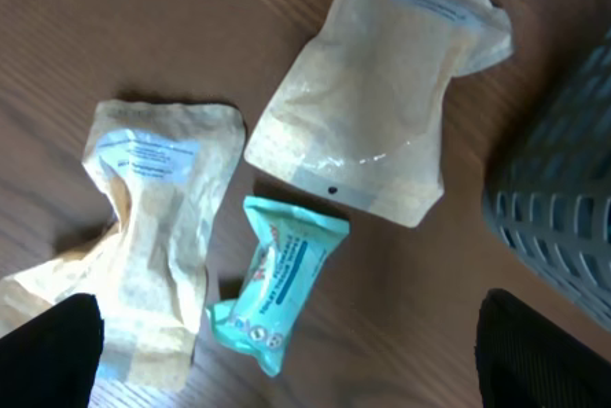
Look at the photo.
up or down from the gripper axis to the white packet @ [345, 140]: Down.
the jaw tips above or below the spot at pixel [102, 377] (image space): Above.
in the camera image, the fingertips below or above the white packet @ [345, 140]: Below.
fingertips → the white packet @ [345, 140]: 258 mm.
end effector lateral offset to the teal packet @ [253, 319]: 7 mm to the left.
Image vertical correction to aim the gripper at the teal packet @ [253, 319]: Down.
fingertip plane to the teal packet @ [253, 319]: 170 mm.
